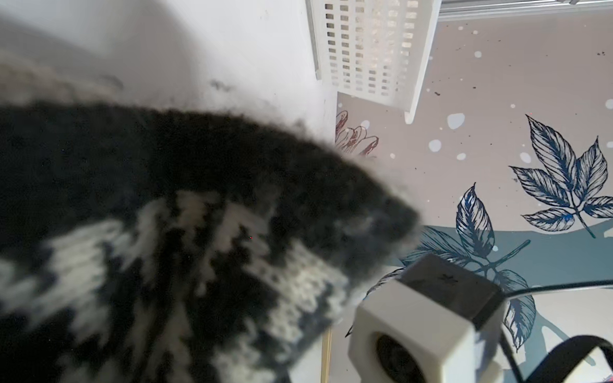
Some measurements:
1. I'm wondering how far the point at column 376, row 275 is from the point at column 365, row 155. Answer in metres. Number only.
0.719
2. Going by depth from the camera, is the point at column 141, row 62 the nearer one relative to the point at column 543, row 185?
Yep.
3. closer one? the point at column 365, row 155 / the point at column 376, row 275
point at column 376, row 275
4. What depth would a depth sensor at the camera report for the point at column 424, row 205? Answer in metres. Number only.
0.766
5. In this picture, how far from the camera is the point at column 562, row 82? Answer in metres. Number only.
0.739
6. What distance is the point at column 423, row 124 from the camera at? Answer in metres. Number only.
0.769
